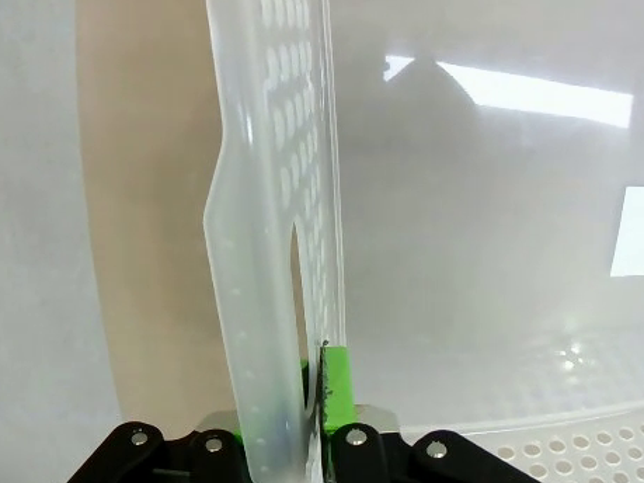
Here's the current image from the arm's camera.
What's the distance from my viewpoint to the spot at pixel (627, 38)? Measure in cm. No need to be exact. Digits only. Answer: 14
What's the distance from my viewpoint to the spot at pixel (6, 277)? Measure in cm. No need to be exact. Digits only. Answer: 121
What's the distance from my viewpoint to the spot at pixel (393, 343)? Measure in cm. No need to be exact. Digits only. Answer: 19
What's the distance from my viewpoint to the spot at pixel (434, 181)? Measure in cm. No need to be exact. Digits only. Answer: 16
What's the distance from my viewpoint to the spot at pixel (322, 232)? Measure in cm. No need to be exact. Digits only. Answer: 15
